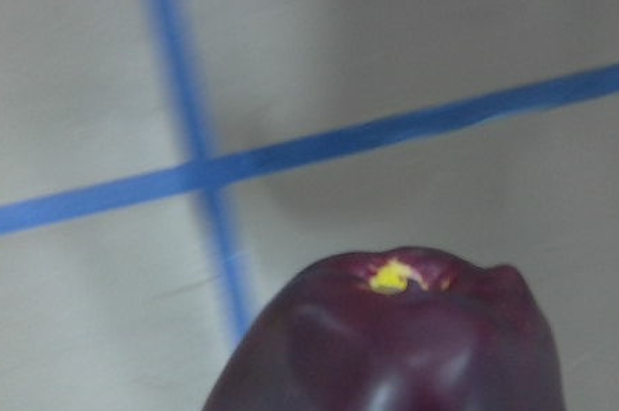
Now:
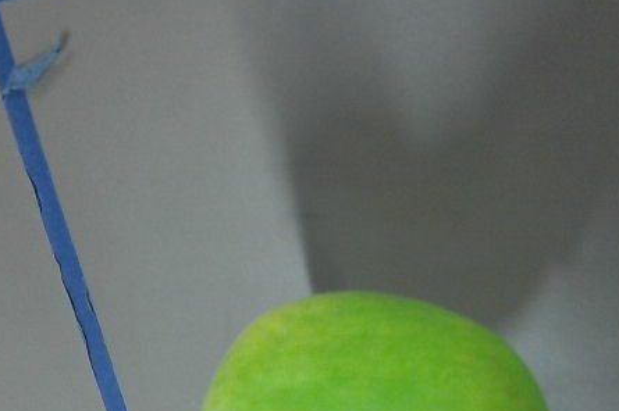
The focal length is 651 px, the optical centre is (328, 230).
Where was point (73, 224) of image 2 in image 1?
out of view
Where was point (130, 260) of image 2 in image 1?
out of view
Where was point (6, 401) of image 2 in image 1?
out of view
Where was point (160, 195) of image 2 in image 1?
out of view
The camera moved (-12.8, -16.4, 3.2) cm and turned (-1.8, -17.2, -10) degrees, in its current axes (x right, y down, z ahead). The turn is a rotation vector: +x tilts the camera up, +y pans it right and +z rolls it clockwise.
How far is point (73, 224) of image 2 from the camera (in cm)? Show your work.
Same point in image 1: out of view, so can't triangulate
Depth by eye ~ 21.9 cm
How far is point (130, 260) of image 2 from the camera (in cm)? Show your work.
Same point in image 1: out of view, so can't triangulate
Depth by eye ~ 21.7 cm
